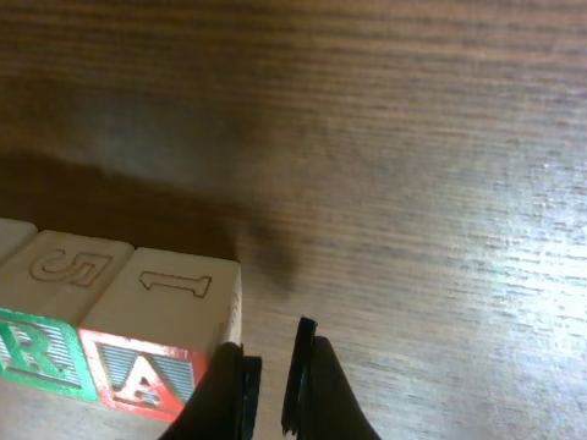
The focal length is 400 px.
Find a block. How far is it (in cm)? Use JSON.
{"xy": [27, 306], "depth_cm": 8.9}
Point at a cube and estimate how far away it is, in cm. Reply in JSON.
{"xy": [163, 317], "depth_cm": 8.9}
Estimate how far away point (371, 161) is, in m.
0.084
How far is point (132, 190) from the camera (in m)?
0.102
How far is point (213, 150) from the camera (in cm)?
9.1
